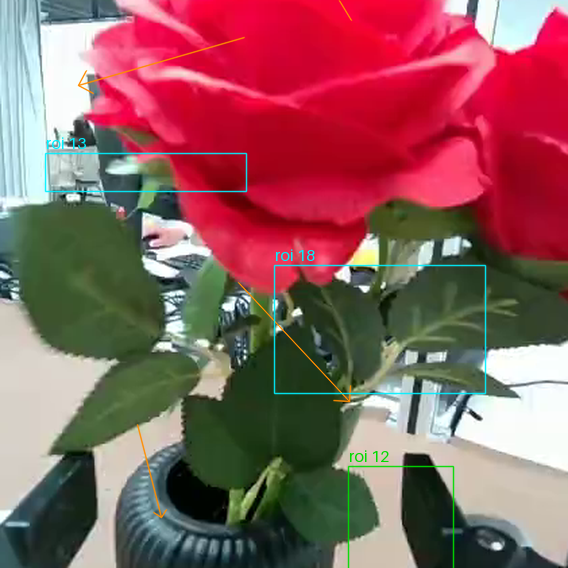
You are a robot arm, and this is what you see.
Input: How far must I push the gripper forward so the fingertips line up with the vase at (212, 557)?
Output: 0.016 metres.
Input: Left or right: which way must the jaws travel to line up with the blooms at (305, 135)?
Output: Right.
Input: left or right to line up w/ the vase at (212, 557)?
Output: Left.
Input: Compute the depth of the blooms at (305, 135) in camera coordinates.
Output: 0.109 metres.
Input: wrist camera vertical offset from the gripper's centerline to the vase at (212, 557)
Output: Down 0.043 metres.
